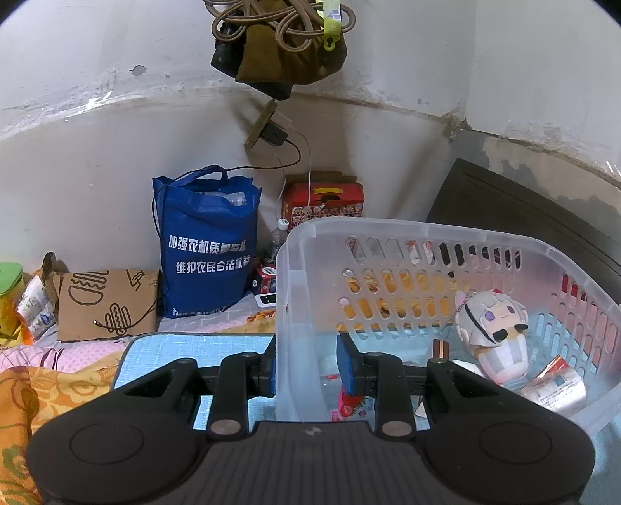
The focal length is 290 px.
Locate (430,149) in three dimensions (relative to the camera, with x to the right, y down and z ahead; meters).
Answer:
(0.479, -0.510, 1.005)

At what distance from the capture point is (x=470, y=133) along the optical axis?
990mm

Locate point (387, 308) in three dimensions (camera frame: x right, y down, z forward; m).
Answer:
(0.069, 0.027, 0.251)

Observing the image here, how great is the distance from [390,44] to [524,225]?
0.776 m

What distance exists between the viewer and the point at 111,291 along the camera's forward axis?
66.1 cm

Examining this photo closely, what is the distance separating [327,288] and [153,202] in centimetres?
64.3

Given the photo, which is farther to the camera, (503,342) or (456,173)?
(456,173)

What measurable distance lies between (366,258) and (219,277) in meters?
0.547

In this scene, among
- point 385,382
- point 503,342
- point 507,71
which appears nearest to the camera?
point 385,382

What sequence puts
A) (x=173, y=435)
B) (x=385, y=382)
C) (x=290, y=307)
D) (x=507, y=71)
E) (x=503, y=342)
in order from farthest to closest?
(x=507, y=71), (x=503, y=342), (x=290, y=307), (x=385, y=382), (x=173, y=435)

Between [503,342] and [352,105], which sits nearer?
[503,342]

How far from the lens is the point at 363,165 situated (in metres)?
0.924

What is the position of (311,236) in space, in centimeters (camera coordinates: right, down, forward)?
(0.1, -2.9, 20.3)

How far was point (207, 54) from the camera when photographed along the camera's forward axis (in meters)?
0.521

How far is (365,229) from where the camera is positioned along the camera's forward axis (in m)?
0.218

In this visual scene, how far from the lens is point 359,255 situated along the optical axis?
226 mm

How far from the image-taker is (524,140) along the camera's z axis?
782 millimetres

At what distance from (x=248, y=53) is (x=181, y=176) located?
1.232 feet

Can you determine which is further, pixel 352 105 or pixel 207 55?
pixel 352 105

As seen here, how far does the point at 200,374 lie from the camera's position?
0.092 metres

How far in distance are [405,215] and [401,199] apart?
87 mm

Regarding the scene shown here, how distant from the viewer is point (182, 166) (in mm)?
660

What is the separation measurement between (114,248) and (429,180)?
1174 mm
